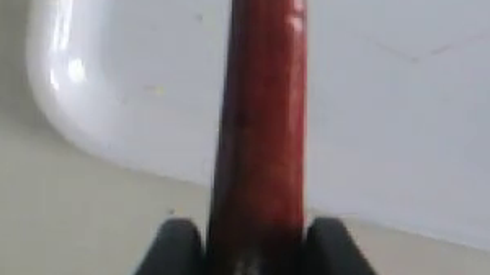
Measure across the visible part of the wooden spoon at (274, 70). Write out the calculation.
Real span: about 1.1 cm
Opposite edges: (226, 69), (306, 72)
Apparent span = sqrt((306 - 226)^2 + (72 - 69)^2) = 80 px
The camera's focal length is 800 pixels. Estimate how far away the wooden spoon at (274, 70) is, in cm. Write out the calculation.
Distance = focal length * real span / apparent span = 800 * 1.1 / 80 = 11.0 cm
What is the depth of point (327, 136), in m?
0.230
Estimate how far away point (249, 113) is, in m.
0.106
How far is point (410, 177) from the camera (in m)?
0.232
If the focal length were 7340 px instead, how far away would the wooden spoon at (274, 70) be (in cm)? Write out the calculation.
Distance = focal length * real span / apparent span = 7340 * 1.1 / 80 = 100.9 cm
